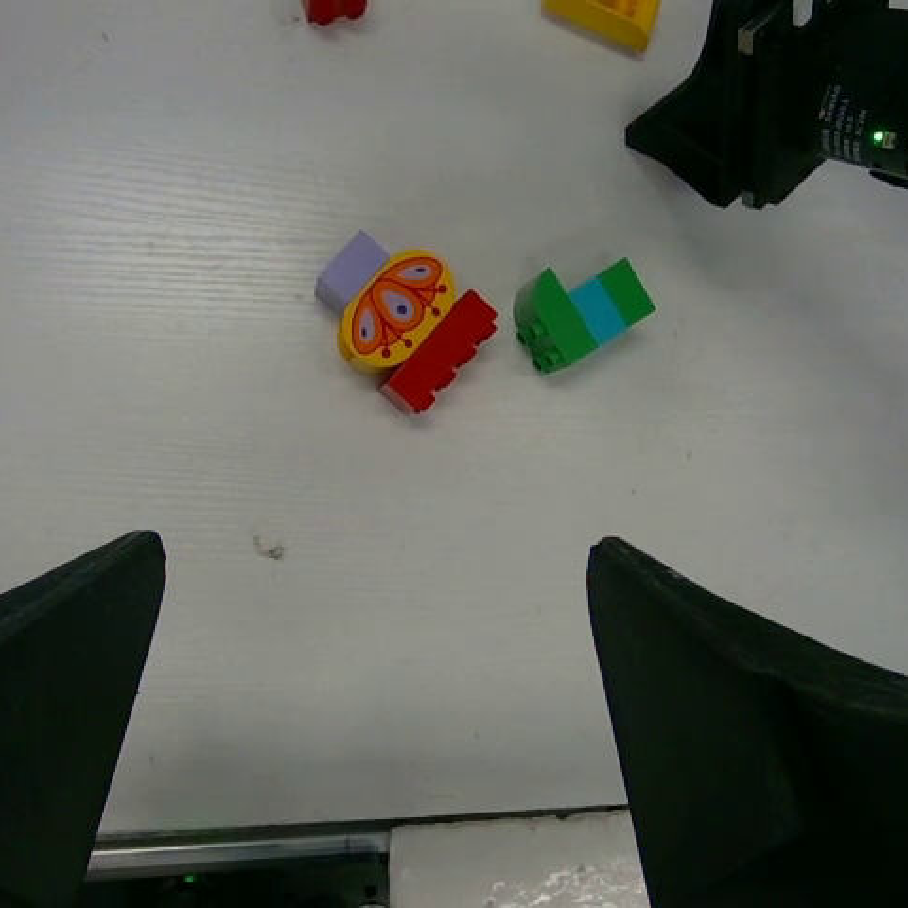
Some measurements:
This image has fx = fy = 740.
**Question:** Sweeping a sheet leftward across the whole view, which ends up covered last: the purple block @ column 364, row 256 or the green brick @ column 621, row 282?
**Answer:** The purple block

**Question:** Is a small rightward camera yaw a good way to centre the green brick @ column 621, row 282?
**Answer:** Yes

